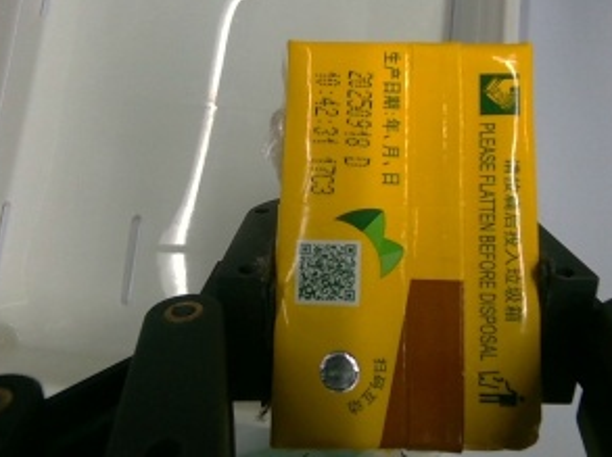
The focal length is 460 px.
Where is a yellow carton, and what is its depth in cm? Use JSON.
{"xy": [408, 337], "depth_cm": 7.2}
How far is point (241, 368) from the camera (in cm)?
7.6
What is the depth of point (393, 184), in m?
0.074
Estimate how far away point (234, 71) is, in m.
0.189
